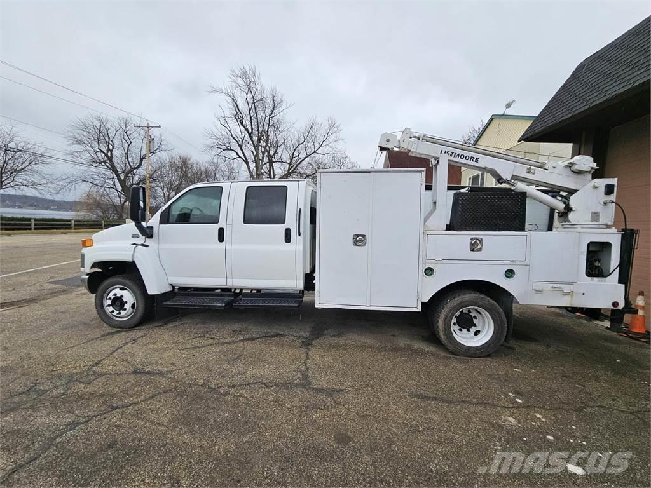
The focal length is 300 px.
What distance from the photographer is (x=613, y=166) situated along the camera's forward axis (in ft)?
19.7

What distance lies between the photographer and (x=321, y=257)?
13.1 feet

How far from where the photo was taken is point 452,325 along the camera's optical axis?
151 inches

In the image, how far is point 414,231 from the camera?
3764mm

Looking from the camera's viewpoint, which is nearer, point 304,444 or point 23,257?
point 304,444

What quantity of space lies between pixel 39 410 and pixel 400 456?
315cm

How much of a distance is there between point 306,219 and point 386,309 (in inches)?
65.0

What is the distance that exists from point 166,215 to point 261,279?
175 centimetres

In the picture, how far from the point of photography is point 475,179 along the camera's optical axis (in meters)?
16.8

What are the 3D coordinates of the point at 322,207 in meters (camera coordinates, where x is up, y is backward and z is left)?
(0.47, -3.90, 0.04)

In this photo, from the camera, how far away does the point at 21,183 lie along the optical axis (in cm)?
3378

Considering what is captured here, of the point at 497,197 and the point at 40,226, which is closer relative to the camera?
the point at 497,197

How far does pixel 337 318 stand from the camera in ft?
17.4

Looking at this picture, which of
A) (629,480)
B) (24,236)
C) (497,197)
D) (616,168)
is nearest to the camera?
(629,480)

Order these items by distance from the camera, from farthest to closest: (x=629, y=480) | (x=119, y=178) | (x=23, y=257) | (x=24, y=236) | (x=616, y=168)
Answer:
(x=119, y=178)
(x=24, y=236)
(x=23, y=257)
(x=616, y=168)
(x=629, y=480)

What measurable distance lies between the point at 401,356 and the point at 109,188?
51.5 metres

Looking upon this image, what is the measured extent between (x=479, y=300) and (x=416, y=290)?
0.74m

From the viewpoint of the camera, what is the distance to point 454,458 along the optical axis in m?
2.20

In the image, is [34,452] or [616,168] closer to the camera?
[34,452]

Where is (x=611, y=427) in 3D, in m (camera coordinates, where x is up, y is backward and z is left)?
(-1.57, -2.58, -2.44)

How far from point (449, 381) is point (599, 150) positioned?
6.34 meters

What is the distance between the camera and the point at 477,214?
3.82m

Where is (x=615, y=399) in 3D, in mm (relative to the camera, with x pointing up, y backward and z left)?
(-1542, -2990, -2867)
